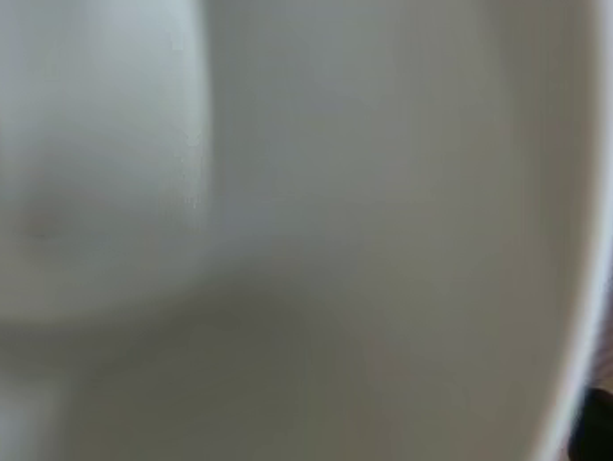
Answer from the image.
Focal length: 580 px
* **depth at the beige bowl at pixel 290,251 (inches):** 4.0
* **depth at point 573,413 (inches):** 4.1
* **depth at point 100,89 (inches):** 3.7
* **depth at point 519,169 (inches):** 3.5
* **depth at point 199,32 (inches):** 3.5
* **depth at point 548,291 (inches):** 3.8
